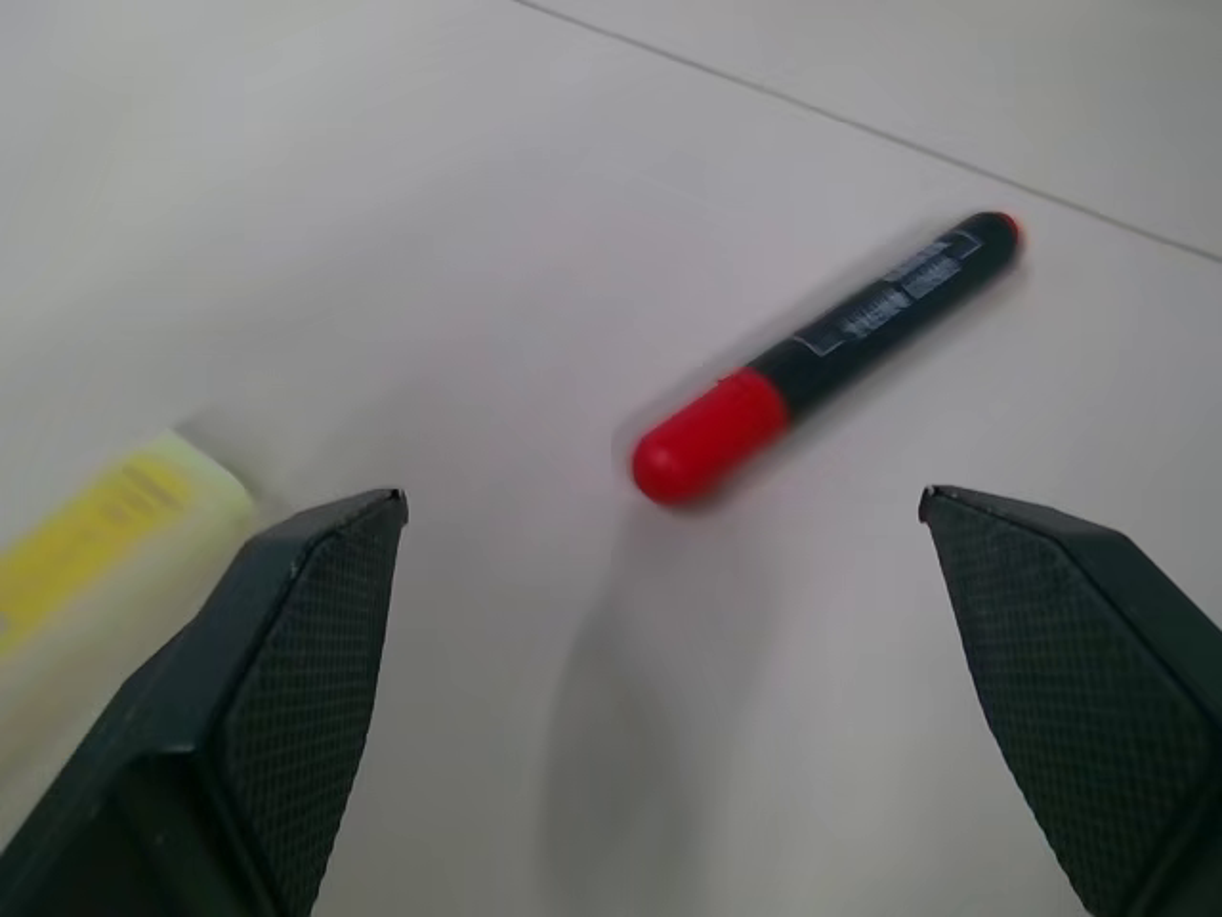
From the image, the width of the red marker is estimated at 1.5 cm.
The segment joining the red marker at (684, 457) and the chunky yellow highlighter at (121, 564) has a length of 10.6 cm.
